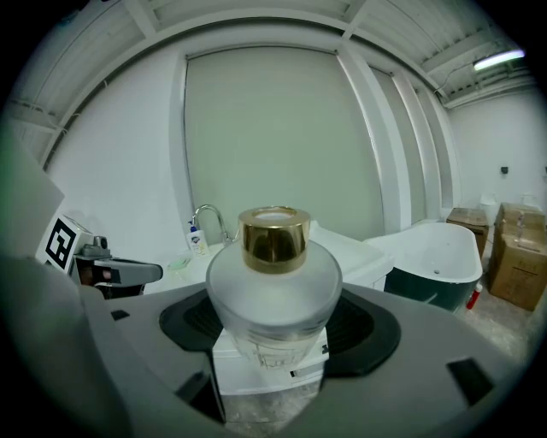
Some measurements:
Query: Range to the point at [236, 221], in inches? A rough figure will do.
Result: About 33 inches.
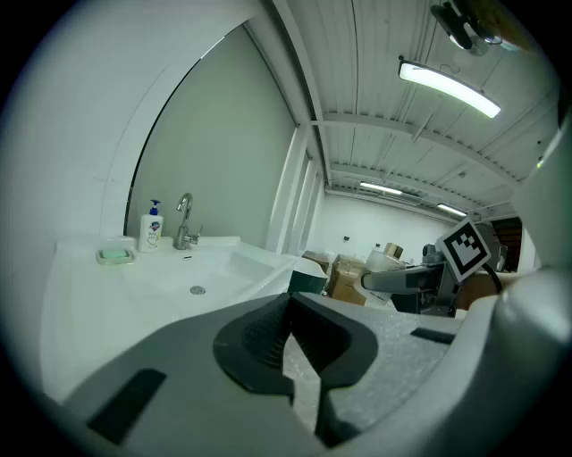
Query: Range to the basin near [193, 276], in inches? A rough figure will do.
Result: About 22 inches.
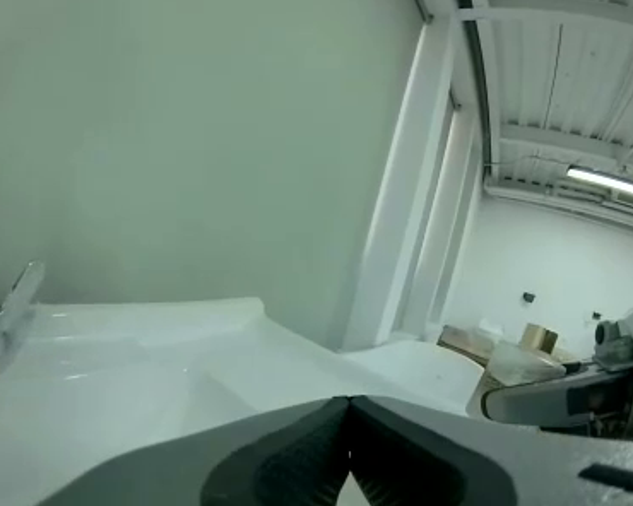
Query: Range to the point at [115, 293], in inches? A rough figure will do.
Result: About 18 inches.
